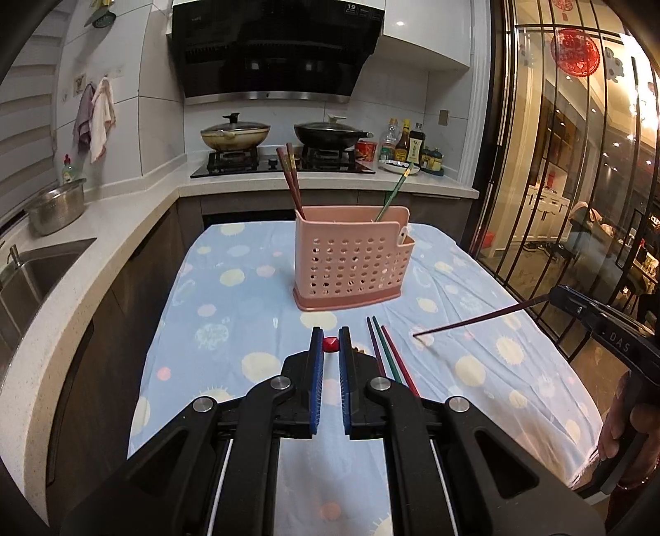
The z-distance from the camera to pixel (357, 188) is ninety-three centimetres.
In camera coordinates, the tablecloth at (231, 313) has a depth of thirty-six centimetres.
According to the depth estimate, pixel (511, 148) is eighty-eight centimetres from the camera.
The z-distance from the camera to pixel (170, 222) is seventy-one centimetres.
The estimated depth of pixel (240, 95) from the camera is one hundred three centimetres.
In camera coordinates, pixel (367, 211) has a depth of thirty-nine centimetres.
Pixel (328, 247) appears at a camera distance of thirty-four centimetres.
